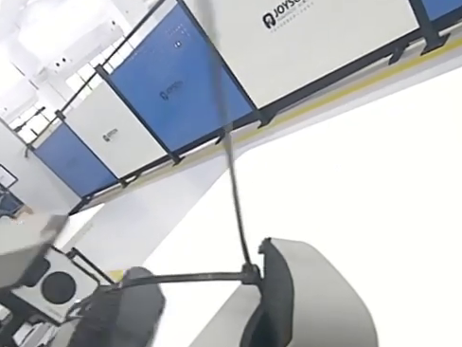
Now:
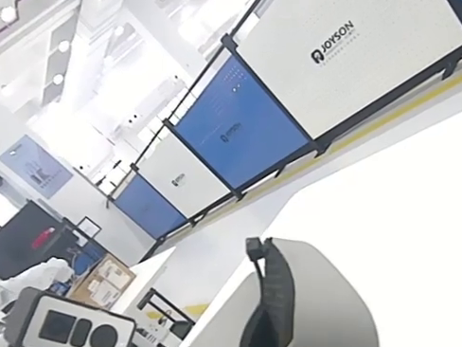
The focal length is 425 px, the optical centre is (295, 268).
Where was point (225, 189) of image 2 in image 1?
[162, 150]
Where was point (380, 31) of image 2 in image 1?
[335, 4]
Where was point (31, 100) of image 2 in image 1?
out of view
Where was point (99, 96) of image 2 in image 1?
[21, 30]
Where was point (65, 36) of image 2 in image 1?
out of view
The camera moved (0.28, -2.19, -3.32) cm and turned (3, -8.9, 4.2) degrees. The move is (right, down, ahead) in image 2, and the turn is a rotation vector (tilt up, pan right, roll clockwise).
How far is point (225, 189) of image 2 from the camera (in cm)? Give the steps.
Same point in image 1: (162, 150)
Lens distortion: small
With the camera's turn undone = (162, 150) rotated by (-3, 8.9, -4.2) degrees = (226, 185)
Parallax in y = 185 - 189 = -4 px, too small to triangulate
Estimated depth ≈ 387.7 cm
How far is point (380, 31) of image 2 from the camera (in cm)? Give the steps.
Same point in image 1: (335, 4)
Lens distortion: small
With the camera's turn undone = (335, 4) rotated by (-3, 8.9, -4.2) degrees = (382, 24)
Parallax in y = 24 - 31 = -7 px, too small to triangulate
Estimated depth ≈ 228.7 cm
